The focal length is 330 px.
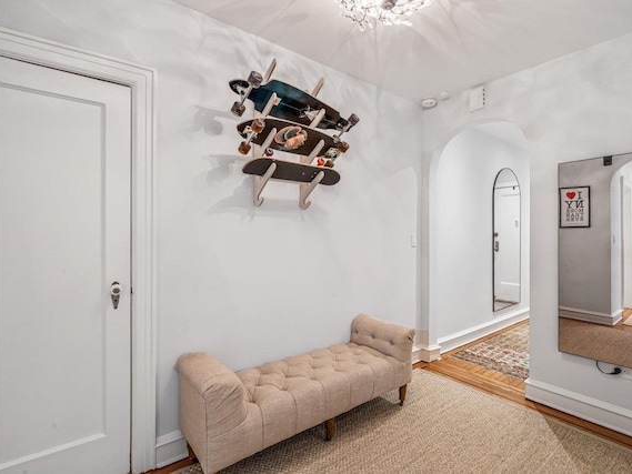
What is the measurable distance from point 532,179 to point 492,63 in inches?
38.1

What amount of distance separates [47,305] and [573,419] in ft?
11.0

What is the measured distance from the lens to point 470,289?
12.8 ft

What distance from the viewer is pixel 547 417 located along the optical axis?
7.48ft

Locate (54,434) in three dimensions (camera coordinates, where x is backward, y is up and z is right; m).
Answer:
(-1.67, -0.97, -1.27)

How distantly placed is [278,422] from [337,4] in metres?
2.36

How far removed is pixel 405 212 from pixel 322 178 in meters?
1.27

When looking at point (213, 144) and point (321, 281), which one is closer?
point (213, 144)

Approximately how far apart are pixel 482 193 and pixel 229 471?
391 centimetres

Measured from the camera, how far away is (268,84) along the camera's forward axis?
1.91 meters

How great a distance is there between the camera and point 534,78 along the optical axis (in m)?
2.53

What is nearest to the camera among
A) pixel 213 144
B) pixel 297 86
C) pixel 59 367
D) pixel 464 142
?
pixel 59 367

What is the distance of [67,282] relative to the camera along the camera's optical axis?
169cm

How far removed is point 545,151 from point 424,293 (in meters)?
1.66

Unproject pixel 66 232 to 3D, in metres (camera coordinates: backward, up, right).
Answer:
(-1.69, 0.02, -1.23)

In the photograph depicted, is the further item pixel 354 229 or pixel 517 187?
pixel 517 187

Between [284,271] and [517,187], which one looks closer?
[284,271]

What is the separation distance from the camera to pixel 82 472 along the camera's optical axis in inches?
68.1

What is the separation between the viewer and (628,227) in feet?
6.95

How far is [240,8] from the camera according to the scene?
1965 mm

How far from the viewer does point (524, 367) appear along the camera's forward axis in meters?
3.09

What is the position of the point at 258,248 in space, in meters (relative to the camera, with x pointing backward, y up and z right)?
(-2.27, -0.08, -0.39)

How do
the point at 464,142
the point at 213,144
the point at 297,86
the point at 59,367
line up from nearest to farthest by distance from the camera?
the point at 59,367 → the point at 213,144 → the point at 297,86 → the point at 464,142
